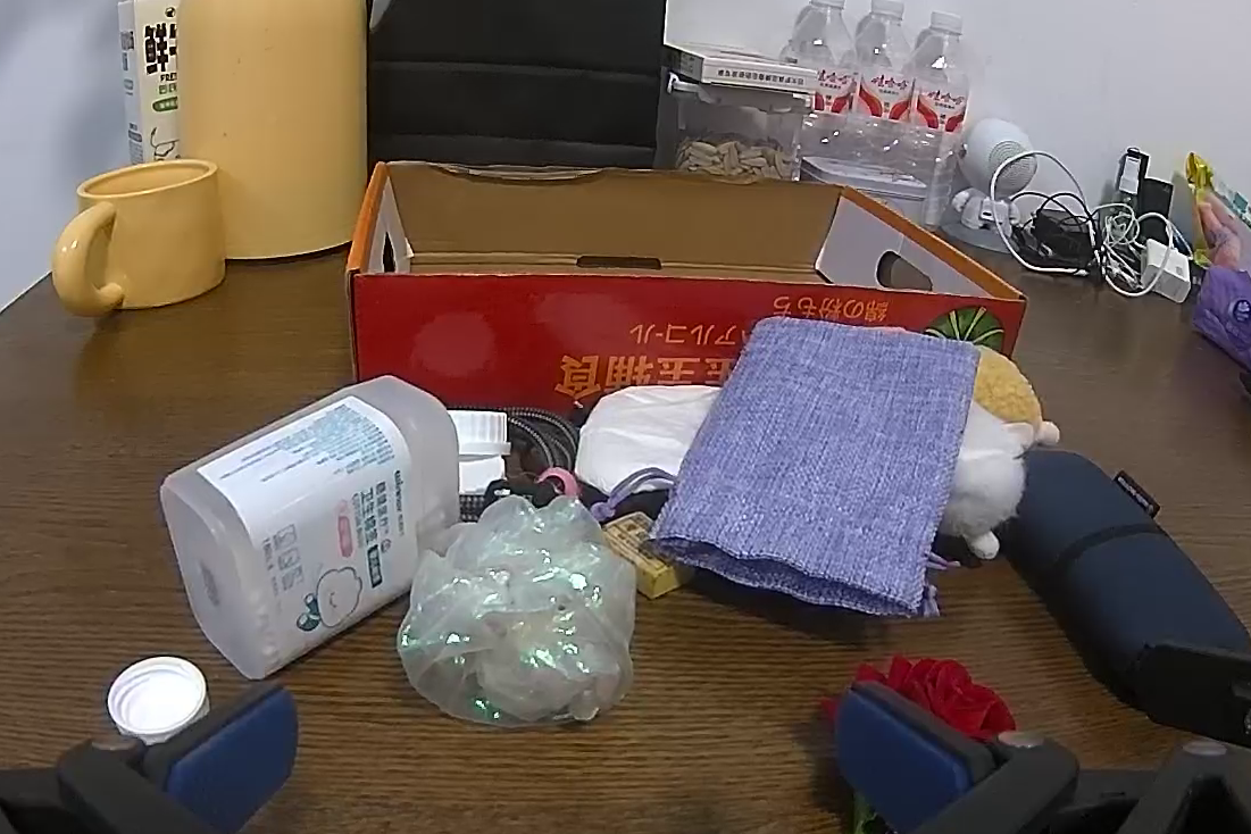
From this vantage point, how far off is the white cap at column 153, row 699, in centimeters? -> 21.2 centimeters
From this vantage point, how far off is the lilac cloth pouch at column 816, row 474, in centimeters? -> 27.4 centimeters
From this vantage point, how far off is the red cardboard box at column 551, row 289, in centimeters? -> 33.5 centimeters
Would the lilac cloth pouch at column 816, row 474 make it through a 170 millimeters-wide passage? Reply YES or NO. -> YES
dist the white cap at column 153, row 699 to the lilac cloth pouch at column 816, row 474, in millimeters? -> 217 millimeters
